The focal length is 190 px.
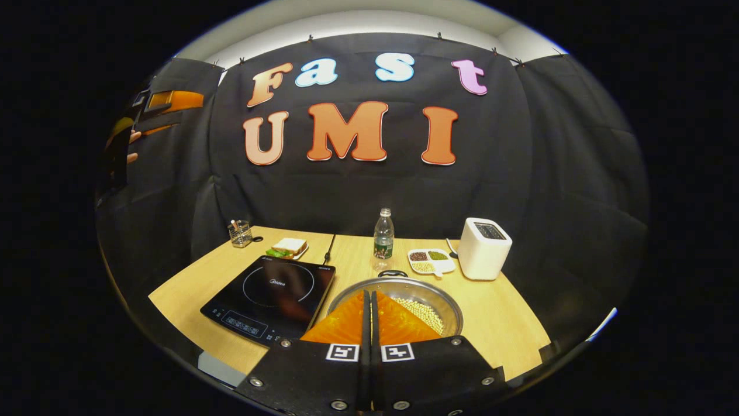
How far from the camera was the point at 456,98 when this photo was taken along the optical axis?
63.9cm

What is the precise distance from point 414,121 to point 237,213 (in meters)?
0.980

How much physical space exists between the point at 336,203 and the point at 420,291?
22.03 inches

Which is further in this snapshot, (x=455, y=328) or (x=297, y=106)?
(x=297, y=106)

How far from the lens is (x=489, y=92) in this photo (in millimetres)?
607

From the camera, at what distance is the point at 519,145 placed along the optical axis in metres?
0.659

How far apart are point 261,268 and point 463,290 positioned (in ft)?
1.850

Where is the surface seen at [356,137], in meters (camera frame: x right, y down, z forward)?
(-0.051, -0.330, 0.718)

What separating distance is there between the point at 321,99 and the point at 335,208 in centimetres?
56.6

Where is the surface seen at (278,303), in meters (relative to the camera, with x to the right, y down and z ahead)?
(-0.189, 0.224, 0.305)

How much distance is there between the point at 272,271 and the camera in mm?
413

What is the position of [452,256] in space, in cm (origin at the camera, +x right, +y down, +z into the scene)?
(30.7, 20.1, 61.8)

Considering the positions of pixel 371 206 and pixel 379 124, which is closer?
pixel 379 124

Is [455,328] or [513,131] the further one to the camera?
[513,131]

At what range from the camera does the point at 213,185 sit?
691 mm

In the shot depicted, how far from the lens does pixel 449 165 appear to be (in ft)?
2.410

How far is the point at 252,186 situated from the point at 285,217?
0.252m

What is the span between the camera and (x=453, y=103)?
649 millimetres

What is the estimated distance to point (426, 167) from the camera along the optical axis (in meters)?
0.744

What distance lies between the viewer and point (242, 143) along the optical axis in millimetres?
713

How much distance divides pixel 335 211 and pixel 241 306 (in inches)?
23.81
